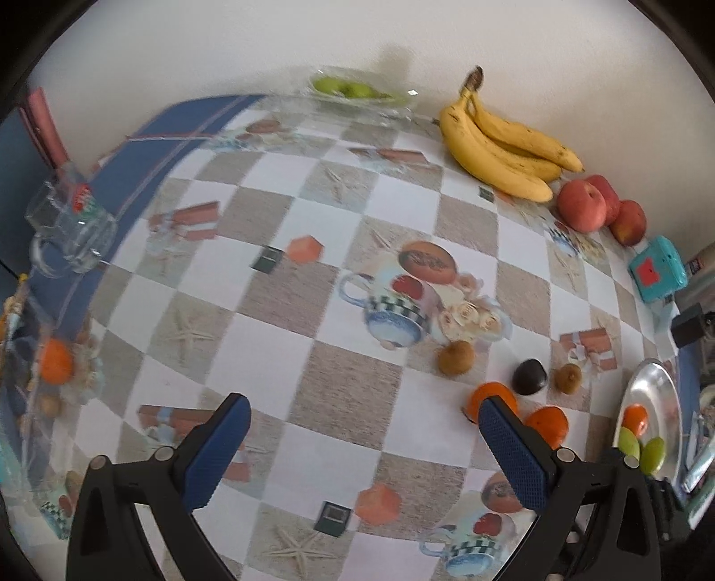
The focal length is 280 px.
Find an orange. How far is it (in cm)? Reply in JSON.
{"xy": [549, 420], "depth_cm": 15.3}
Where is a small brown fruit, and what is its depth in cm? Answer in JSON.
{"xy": [455, 359], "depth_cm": 17.7}
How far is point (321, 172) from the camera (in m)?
0.254
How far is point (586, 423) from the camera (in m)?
0.179
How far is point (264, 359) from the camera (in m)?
0.183
